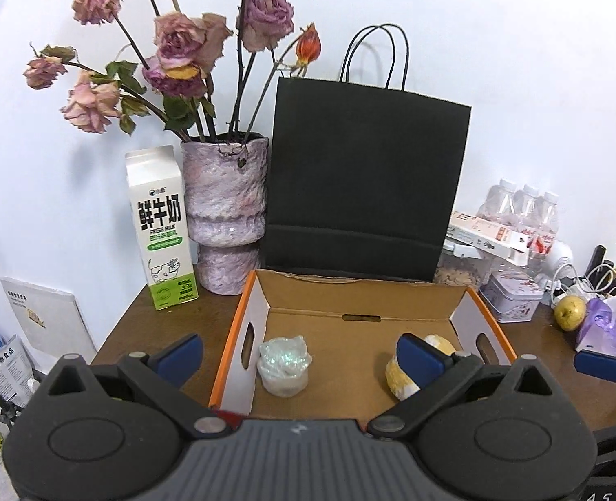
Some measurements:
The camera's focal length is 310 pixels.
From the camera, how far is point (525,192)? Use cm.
Maybe 45.4 cm.

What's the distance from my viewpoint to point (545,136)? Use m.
It's about 0.421 m away.

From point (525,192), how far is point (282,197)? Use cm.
Just about 44.5 cm.

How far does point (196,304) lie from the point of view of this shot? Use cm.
Close to 44.1 cm.

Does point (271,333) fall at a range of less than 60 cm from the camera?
Yes.

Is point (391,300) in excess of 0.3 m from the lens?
Yes.

